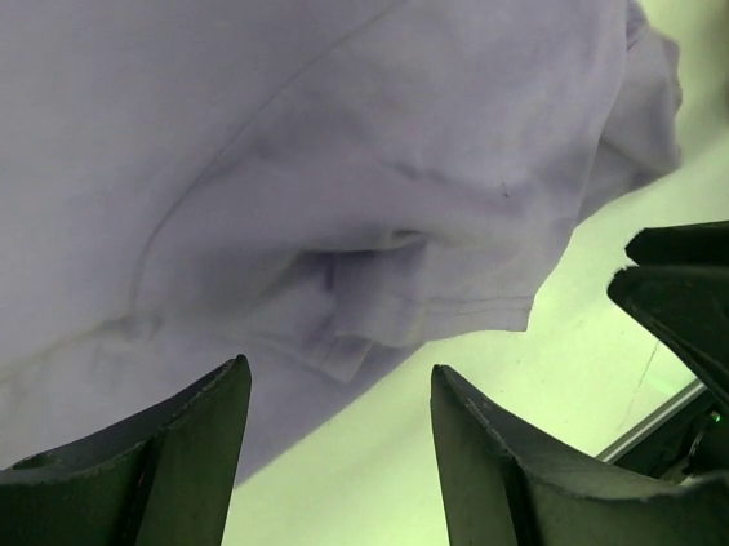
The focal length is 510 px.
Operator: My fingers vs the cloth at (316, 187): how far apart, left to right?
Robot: Roughly 1.1 cm left.
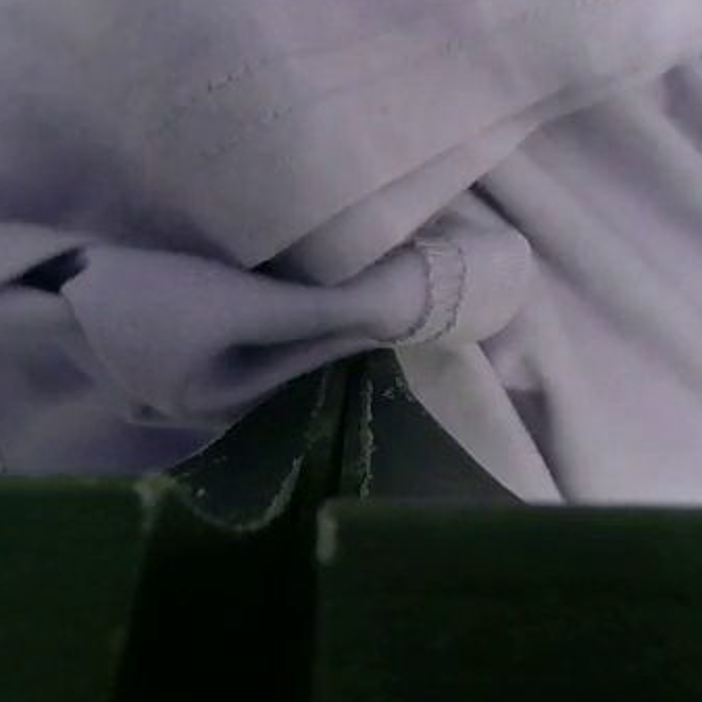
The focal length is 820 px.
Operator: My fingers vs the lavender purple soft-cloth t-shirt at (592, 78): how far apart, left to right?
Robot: Roughly 4.3 cm right.
